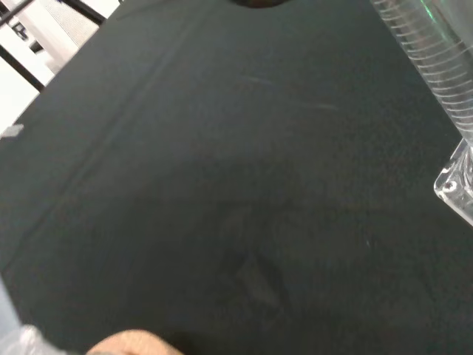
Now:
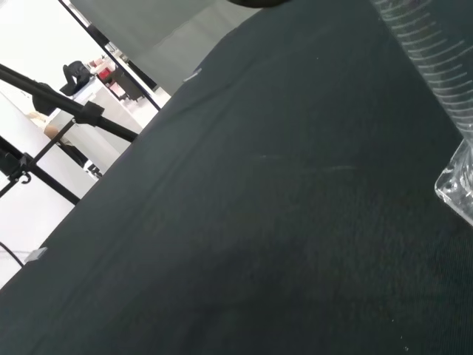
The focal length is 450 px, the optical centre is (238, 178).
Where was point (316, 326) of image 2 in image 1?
[307, 225]
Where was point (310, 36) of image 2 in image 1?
out of view
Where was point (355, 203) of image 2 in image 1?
[339, 138]
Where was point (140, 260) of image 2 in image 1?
[140, 155]
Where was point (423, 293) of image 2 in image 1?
[384, 211]
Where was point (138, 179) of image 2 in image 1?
[119, 72]
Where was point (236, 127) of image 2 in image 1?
[225, 40]
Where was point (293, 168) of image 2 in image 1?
[285, 97]
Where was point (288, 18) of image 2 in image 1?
out of view
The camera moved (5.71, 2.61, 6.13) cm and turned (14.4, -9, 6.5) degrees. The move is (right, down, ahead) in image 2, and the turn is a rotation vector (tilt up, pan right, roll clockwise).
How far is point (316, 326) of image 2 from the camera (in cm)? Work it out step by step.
In image 1: (307, 225)
Lens distortion: small
Corrected for the turn = (307, 225) rotated by (-14.4, 9, -6.5) degrees = (401, 336)
Parallax in x = 401 − 316 = 85 px
Pixels from centre = 401 − 238 = 163 px
Depth = (focal length × move right − pixels from centre × move ahead) ÷ parallax = (450 × 5.71 − 163 × 6.13) ÷ 85 = (2569.5 − 999.19) ÷ 85 = 1570.31 ÷ 85 = 18.5 cm
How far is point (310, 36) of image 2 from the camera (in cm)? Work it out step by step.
In image 1: out of view, so can't triangulate
Depth ≈ 52.3 cm
